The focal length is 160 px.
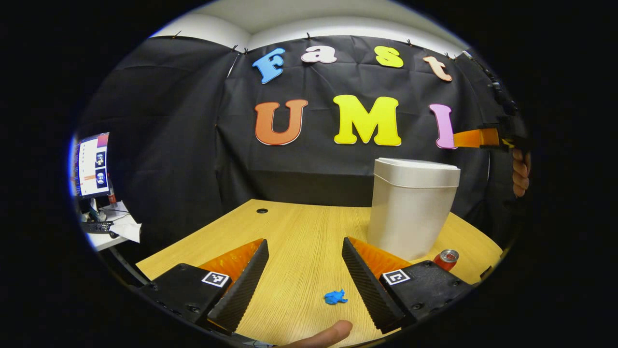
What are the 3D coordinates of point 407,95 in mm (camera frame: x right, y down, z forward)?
(542, -506, 595)

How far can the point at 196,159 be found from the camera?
0.633 m

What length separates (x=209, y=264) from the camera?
7.9 centimetres

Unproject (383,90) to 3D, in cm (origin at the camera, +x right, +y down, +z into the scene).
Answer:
(40.1, -52.4, 62.7)

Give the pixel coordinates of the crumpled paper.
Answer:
[335,297]

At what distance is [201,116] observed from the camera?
0.610 meters

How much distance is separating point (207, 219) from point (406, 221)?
89.7 centimetres

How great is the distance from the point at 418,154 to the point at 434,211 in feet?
1.768

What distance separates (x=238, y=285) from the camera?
62mm

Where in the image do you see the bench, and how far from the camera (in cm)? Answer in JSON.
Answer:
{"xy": [289, 227], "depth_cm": 49.8}

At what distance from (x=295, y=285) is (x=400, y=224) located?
25.5 cm

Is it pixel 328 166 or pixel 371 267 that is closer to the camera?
pixel 371 267

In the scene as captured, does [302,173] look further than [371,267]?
Yes

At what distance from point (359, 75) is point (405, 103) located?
0.308m

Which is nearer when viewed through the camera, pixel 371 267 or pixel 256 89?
pixel 371 267

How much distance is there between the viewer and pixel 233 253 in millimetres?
103

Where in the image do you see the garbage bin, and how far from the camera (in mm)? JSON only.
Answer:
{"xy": [411, 208], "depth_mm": 248}

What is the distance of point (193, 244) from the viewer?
0.312m

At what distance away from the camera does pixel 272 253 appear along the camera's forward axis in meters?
0.346

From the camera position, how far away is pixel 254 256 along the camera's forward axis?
0.343 feet

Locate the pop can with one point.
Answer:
(447, 259)
